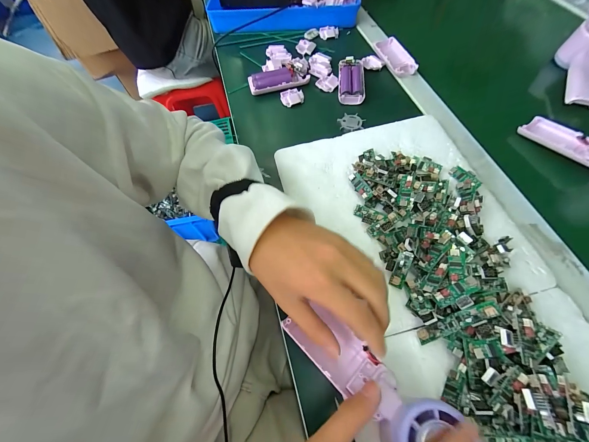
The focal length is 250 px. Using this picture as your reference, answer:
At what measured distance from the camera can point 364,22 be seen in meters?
0.531

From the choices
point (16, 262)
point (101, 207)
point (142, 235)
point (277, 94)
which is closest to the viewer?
point (16, 262)

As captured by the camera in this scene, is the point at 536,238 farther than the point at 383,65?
No

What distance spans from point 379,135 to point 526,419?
0.336 metres

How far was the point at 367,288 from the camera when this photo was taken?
0.649ft

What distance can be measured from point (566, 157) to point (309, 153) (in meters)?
0.345

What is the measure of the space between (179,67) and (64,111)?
2.705 feet

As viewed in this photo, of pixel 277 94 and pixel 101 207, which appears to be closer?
pixel 101 207

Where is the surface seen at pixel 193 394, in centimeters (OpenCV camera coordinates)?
(-11.3, 19.2, 28.0)

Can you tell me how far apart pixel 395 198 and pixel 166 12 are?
2.643 feet

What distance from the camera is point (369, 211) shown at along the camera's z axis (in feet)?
1.000

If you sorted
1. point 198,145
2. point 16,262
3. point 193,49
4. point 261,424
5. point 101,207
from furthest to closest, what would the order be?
point 193,49 → point 261,424 → point 198,145 → point 101,207 → point 16,262

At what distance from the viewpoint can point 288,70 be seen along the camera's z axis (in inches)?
17.45

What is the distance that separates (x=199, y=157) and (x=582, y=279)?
1.442ft

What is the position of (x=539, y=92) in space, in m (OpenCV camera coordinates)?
(0.466, -0.243, 0.479)

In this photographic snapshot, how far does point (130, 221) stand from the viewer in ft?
0.778

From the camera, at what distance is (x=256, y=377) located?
35.0 centimetres

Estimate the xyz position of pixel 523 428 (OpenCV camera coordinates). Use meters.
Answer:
(0.179, 0.162, 0.197)

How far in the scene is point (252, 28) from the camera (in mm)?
525

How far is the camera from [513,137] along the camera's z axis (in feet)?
1.265

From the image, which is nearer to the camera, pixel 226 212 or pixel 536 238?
pixel 226 212

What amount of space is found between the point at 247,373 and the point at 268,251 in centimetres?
24.0

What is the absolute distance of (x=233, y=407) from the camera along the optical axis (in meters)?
0.324
